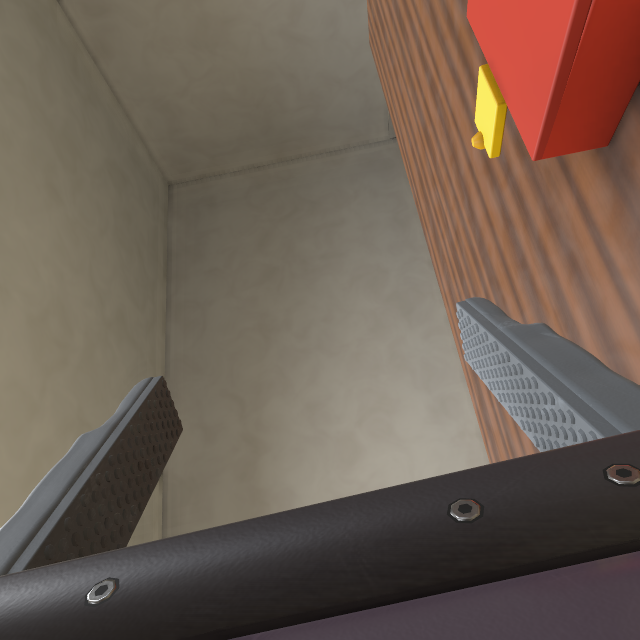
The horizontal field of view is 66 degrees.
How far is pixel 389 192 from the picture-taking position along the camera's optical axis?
616.7cm

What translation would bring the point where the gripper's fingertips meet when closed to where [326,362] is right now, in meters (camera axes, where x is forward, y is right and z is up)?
(5.071, 0.071, -0.436)

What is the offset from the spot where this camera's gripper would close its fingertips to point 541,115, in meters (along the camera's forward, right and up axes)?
(0.140, 0.148, 0.153)

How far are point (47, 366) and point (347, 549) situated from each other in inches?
154.23

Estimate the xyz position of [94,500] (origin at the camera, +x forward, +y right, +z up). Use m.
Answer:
(0.122, -0.056, -0.045)

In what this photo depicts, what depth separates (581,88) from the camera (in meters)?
0.304

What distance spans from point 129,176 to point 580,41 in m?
5.892

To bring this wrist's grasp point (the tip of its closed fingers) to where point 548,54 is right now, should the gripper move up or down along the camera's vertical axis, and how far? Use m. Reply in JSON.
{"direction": "up", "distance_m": 0.178}

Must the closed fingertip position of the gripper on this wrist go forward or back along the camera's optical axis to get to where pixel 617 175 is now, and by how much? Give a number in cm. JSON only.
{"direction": "forward", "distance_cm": 16.4}

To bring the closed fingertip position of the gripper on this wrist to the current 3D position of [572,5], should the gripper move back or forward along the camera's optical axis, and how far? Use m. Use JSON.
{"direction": "forward", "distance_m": 0.074}

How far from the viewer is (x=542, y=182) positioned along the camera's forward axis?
0.473m

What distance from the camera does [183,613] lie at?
0.197ft

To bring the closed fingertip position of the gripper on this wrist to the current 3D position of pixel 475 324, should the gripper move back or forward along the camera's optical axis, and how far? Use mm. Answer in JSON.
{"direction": "back", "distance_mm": 29}

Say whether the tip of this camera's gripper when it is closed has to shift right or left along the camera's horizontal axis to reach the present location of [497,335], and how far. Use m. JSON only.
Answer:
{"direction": "right", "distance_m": 0.053}

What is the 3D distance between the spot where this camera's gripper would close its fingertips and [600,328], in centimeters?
33.0

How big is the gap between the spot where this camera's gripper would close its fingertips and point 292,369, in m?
5.126

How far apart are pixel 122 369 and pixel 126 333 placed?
39.1 centimetres

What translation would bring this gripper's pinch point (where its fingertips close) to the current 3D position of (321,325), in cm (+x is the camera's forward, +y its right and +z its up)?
(527.9, 1.9, -4.3)

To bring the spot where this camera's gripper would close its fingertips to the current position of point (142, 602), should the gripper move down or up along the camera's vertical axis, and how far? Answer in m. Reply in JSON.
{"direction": "down", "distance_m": 0.019}

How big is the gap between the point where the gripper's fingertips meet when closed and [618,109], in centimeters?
28.8
